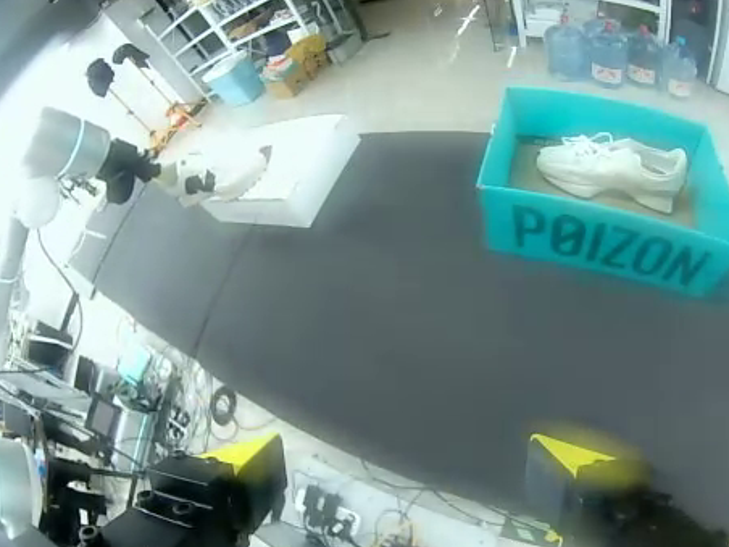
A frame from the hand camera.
Question: How far away does the spot at pixel (231, 350) sit from the point where this was shot? I need it in m. Number only.
Answer: 0.69

Question: Would you say the spot at pixel (226, 292) lies more than 1.8m from where the camera is?
Answer: No.

Question: Checking: how far is the spot at pixel (126, 355) from my camera right now? I need it in m. Number only.
Answer: 1.92

Question: So how far away from us is the spot at pixel (349, 44) in this picture? I need it in m. Number only.
Answer: 3.02

Question: How far is the spot at pixel (247, 58) from where the picture was taken? I need it in m. Number only.
Answer: 3.18

Question: The spot at pixel (247, 58) and the spot at pixel (226, 292): distance? I need it in m. Number only.
Answer: 3.63

Question: Tell me the distance between the spot at pixel (231, 350) and the spot at pixel (399, 486). I need it in m. Number only.
Answer: 0.76

Question: What's the z-distance of the spot at pixel (334, 473) from the camera? I need it in m. Number only.
Answer: 1.10

